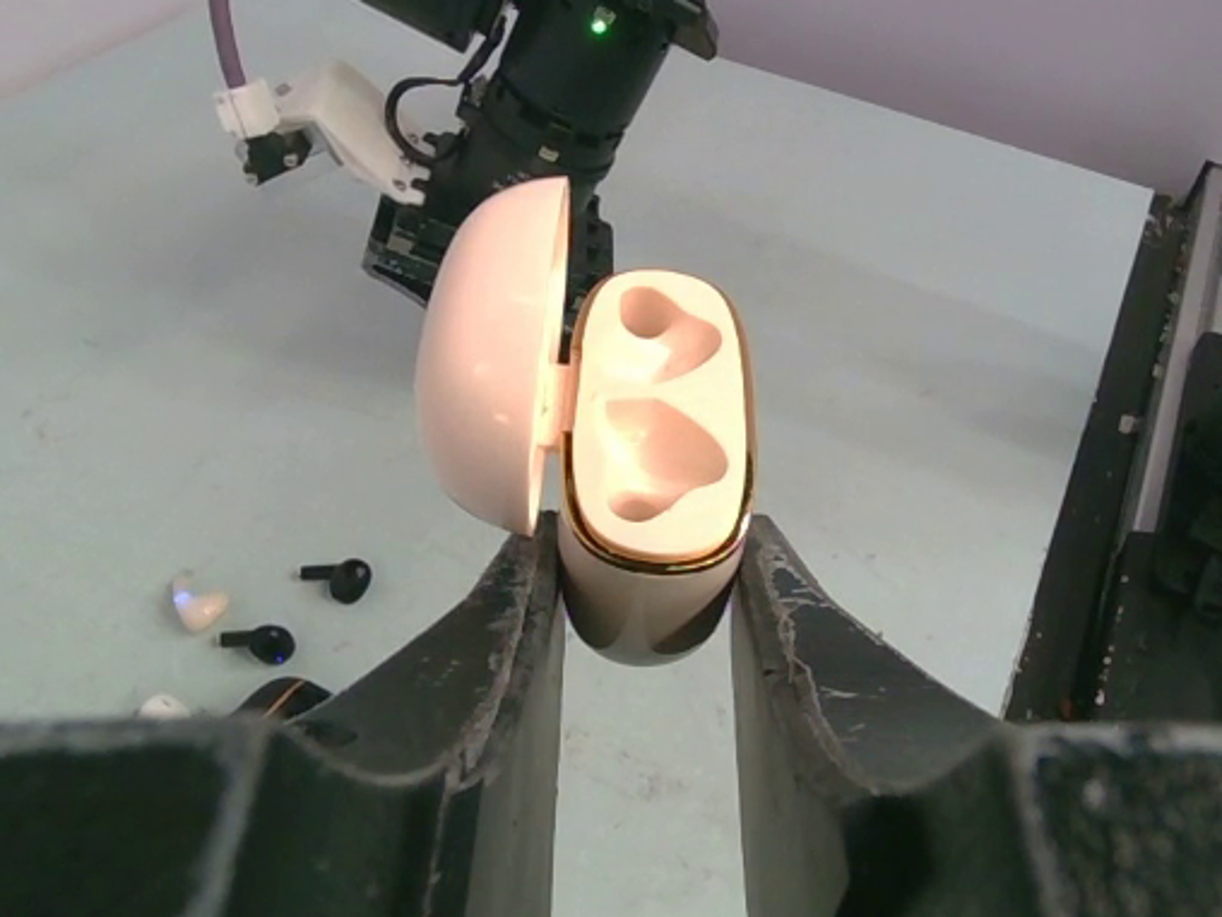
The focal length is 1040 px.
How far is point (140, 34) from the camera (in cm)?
75.1
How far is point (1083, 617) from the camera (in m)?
0.458
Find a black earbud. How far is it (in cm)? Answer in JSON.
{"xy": [268, 641], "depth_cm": 39.7}
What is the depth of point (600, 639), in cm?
12.6
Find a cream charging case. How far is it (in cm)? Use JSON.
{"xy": [636, 407], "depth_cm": 12.7}
